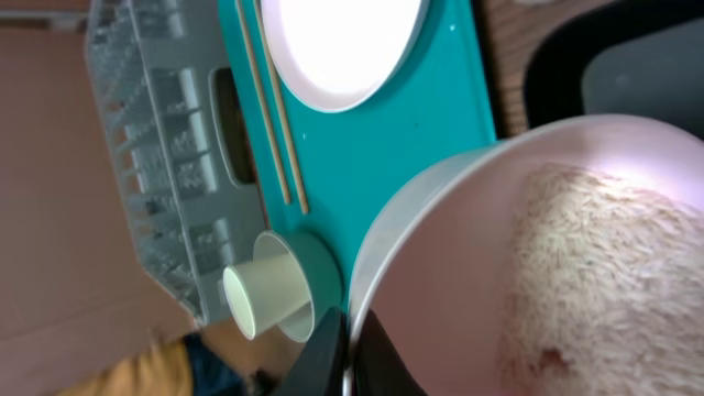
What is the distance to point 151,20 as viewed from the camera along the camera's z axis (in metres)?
0.405

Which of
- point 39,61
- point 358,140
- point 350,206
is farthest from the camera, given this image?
point 39,61

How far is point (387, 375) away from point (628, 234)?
10.5 cm

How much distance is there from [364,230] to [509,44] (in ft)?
0.605

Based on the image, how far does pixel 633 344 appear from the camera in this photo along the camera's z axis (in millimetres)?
118

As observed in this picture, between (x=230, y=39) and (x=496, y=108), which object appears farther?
(x=230, y=39)

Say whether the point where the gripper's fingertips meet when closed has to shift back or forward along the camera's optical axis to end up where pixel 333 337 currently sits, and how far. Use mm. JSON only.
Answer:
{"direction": "back", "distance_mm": 20}

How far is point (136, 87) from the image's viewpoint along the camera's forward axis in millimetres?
693

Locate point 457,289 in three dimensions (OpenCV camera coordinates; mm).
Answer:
(41, 35, 134)

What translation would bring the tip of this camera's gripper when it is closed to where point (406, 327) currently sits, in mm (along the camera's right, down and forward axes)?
(20, 11, 31)

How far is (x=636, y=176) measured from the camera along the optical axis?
0.361 ft

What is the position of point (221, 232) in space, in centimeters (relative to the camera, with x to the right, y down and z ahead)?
(-16.1, 4.6, 45.2)

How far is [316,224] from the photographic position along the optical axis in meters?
0.380

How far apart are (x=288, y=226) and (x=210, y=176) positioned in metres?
0.118

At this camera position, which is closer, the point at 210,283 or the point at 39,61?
the point at 210,283

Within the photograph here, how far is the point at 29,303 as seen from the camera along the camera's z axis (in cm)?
76.3

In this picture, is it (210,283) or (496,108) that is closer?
(496,108)

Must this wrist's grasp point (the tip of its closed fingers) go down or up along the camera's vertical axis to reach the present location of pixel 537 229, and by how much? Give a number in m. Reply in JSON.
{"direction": "up", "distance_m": 0.023}

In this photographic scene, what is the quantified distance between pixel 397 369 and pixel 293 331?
1.156 ft

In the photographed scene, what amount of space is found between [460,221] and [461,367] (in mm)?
57

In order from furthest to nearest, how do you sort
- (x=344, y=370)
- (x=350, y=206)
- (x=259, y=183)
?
1. (x=259, y=183)
2. (x=350, y=206)
3. (x=344, y=370)

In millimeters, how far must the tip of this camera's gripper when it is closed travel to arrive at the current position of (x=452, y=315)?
56

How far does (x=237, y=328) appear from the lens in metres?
0.674

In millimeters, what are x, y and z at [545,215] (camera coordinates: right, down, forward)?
(72, 7, 130)

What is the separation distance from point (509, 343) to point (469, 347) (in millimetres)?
16

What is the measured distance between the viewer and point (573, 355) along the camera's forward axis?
0.418ft

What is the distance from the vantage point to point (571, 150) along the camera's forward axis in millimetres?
112
